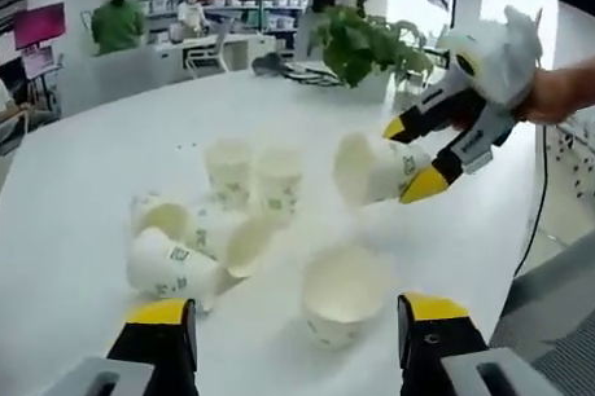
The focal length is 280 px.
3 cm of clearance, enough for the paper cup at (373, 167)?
no

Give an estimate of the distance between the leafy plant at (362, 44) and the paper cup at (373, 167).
They're about 58.3 cm apart.

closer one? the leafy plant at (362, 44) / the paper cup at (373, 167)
The paper cup is the nearer one.

